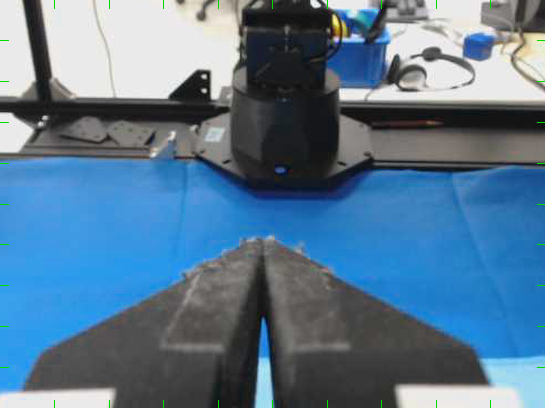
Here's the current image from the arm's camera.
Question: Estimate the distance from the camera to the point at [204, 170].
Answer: 70.0 centimetres.

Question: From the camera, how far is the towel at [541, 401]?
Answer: 47.0 centimetres.

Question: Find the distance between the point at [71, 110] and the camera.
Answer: 81.9 centimetres.

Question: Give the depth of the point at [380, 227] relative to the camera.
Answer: 62.5 centimetres.

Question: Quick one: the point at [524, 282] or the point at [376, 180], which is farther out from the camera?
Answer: The point at [376, 180].

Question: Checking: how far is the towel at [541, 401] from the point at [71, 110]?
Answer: 58.2 centimetres.

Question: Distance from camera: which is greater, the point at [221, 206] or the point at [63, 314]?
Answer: The point at [221, 206].

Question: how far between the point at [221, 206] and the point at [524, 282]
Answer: 26.4 centimetres.

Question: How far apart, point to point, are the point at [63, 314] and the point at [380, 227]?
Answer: 27.2 centimetres.

